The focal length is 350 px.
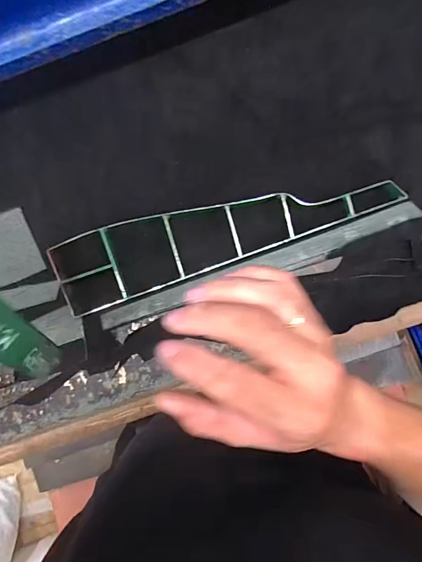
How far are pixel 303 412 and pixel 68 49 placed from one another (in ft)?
1.484

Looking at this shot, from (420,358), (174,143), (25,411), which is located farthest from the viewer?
(420,358)

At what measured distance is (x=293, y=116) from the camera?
0.493 meters

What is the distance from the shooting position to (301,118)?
0.496 meters

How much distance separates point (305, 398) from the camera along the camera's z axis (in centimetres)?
18.0

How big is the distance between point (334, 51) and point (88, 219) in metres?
0.428

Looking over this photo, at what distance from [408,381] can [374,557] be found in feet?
4.837

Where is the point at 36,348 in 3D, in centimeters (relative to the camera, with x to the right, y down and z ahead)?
(-13.6, 5.3, 27.4)

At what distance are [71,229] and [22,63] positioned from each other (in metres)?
0.208

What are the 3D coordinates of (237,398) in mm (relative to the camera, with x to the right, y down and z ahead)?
(13, 59, 174)

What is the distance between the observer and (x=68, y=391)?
54.1cm

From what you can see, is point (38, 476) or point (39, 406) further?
point (38, 476)

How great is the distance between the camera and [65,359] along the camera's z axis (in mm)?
529

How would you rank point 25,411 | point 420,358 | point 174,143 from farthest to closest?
point 420,358
point 25,411
point 174,143

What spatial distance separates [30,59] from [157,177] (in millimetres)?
193

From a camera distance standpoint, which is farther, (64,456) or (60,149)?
(64,456)

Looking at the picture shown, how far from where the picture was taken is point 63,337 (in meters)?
0.513

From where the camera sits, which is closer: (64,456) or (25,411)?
(25,411)

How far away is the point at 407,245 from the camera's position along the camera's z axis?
0.500 metres

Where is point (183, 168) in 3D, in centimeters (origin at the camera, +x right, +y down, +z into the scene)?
(-3.9, -15.9, 49.7)

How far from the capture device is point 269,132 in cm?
49.5

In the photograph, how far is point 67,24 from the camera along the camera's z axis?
386mm

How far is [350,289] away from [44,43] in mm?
500
